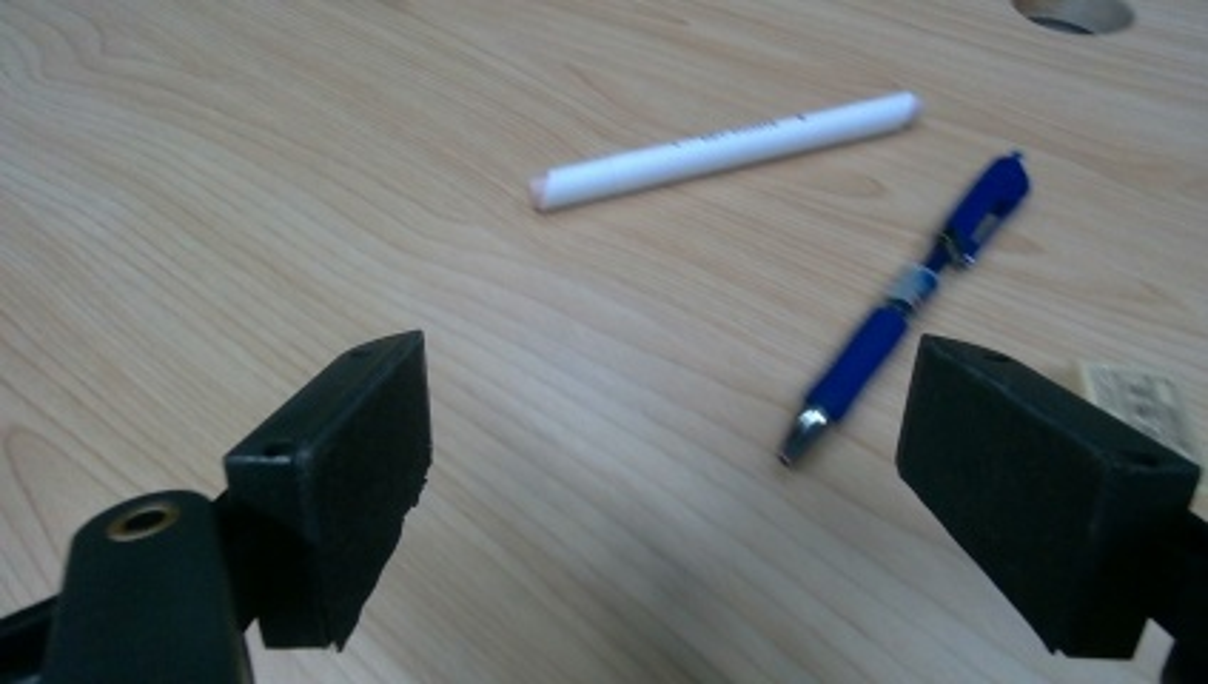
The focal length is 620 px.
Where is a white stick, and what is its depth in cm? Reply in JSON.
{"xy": [648, 166], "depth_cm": 20.9}
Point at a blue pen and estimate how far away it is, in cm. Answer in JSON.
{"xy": [995, 192], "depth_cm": 19.5}
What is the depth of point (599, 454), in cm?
15.8
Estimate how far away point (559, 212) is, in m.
0.211
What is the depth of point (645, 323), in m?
0.182
